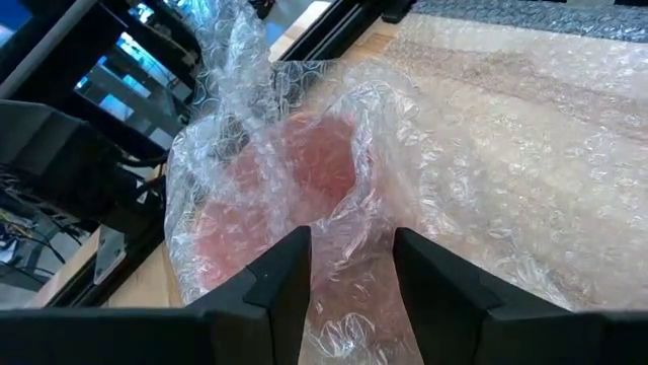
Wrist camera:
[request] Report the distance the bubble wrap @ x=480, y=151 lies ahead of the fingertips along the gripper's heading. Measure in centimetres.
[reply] About 10.0cm, forward only.
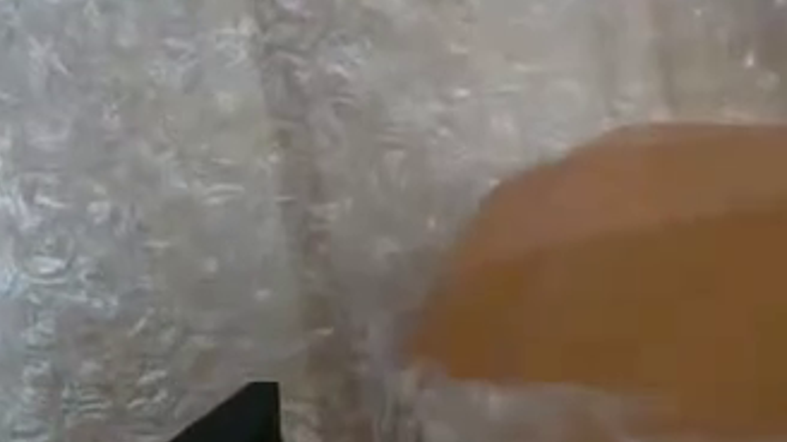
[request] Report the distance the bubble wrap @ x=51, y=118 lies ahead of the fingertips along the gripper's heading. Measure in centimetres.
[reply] About 2.9cm, forward only.
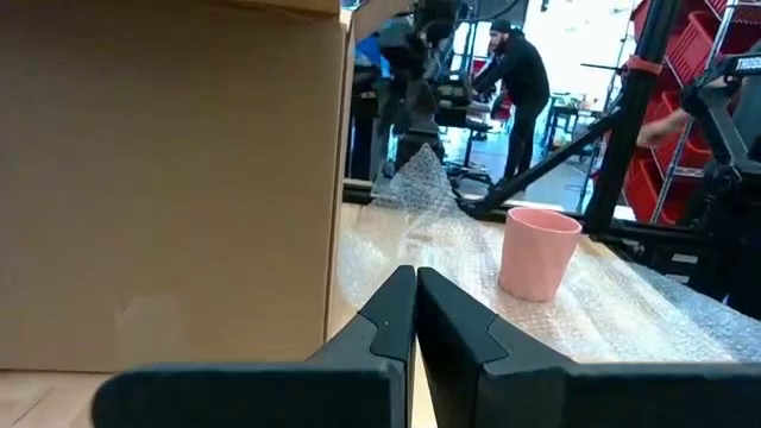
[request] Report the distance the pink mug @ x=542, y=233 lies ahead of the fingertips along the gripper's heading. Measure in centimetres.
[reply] About 32.8cm, forward only.
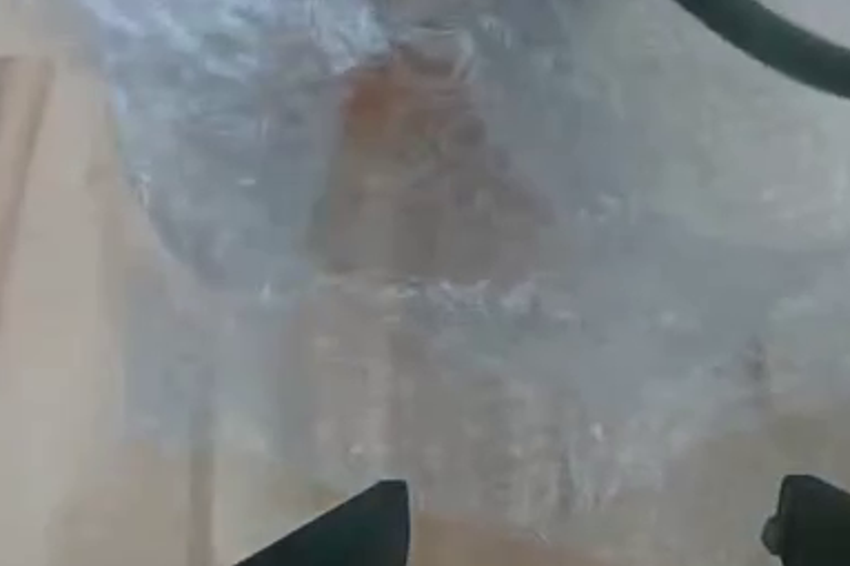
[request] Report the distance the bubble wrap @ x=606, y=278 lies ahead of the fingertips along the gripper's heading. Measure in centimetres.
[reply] About 14.3cm, forward only.
